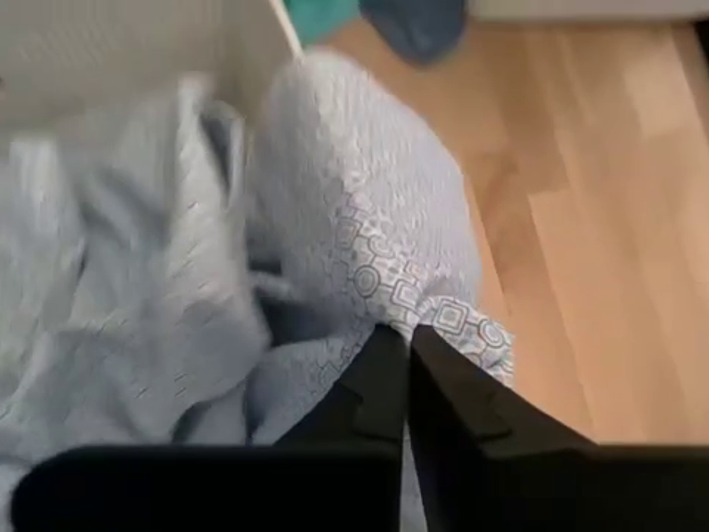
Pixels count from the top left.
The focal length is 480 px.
Question: Which of the two, pixel x=482, y=111 or pixel x=514, y=423, is further from the camera? Tell me briefly.
Answer: Of pixel x=482, y=111 and pixel x=514, y=423, the one sitting further away is pixel x=482, y=111.

Question: Which of the two, pixel x=468, y=444 or pixel x=596, y=223, is further from the camera? Tell me briefly.
Answer: Of pixel x=468, y=444 and pixel x=596, y=223, the one sitting further away is pixel x=596, y=223.

Question: Along the viewing direction, how far away is pixel x=532, y=117? Tell me briefly.
Answer: Measured from the camera, pixel x=532, y=117 is 43.3 centimeters away.

Question: Q: distance between pixel x=482, y=111 and pixel x=532, y=117? Tell me briefly.
Answer: The distance from pixel x=482, y=111 to pixel x=532, y=117 is 4.9 centimeters.

Question: Compute the norm of the vector from pixel x=401, y=45 to pixel x=596, y=223. Tell me briefly.
Answer: The estimated distance from pixel x=596, y=223 to pixel x=401, y=45 is 23.8 centimeters.

